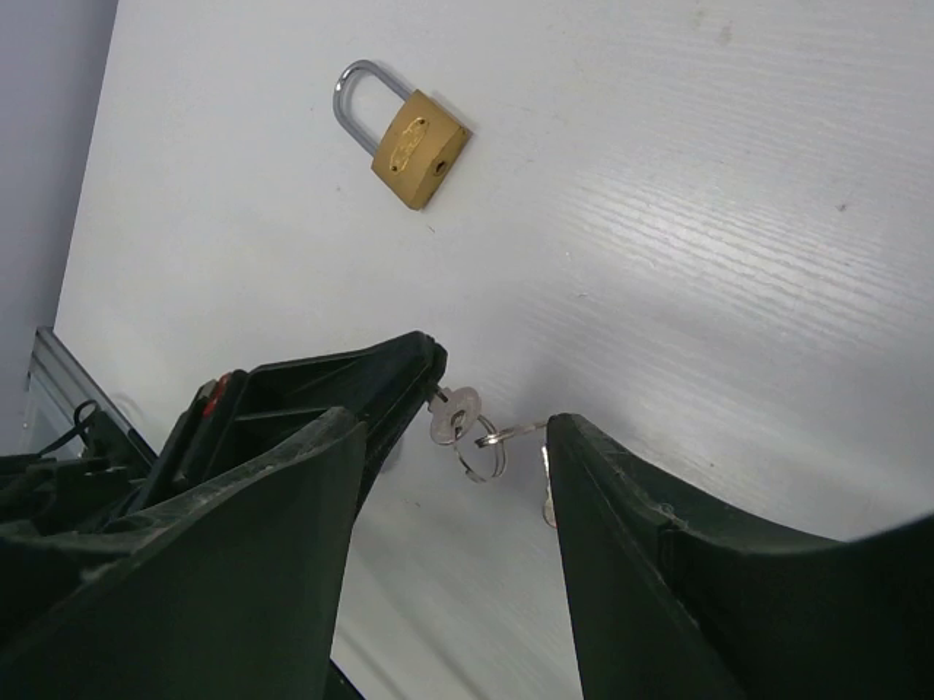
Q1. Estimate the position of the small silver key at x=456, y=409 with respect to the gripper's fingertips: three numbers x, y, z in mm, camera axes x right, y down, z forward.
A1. (0, 2, 35)

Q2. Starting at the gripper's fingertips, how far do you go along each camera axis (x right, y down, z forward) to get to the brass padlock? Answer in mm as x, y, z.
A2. (-20, -136, 182)

